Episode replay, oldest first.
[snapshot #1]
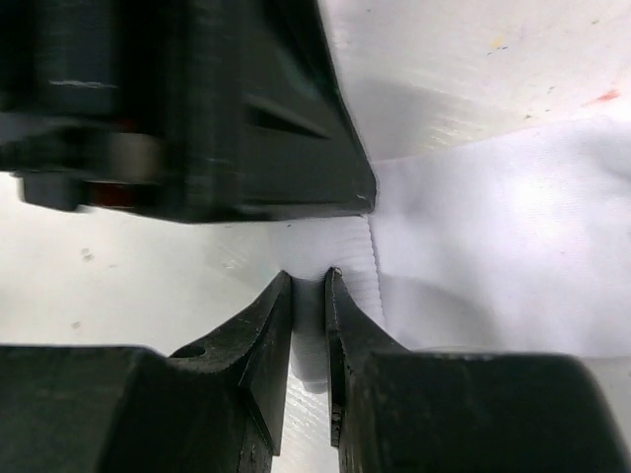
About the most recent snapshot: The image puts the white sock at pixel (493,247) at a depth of 15.0 centimetres.
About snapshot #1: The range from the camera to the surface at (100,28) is 6.7 centimetres.
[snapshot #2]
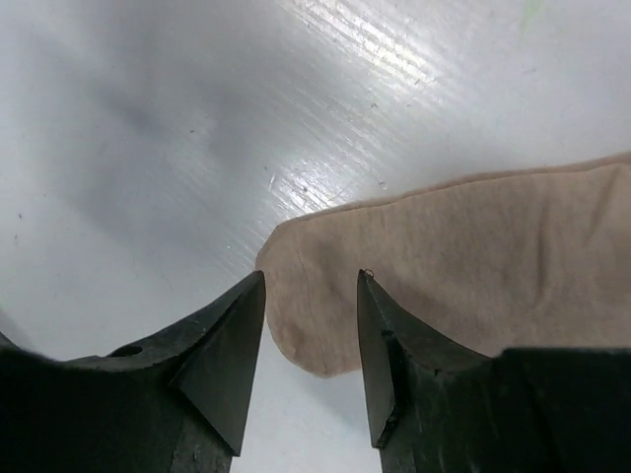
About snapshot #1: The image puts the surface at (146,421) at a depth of 3.6 centimetres.
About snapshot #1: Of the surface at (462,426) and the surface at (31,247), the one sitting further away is the surface at (31,247).
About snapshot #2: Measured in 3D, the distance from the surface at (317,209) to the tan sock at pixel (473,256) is 7.1 centimetres.
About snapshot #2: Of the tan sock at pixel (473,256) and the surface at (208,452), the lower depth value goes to the surface at (208,452).
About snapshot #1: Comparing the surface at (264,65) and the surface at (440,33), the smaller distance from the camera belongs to the surface at (264,65).
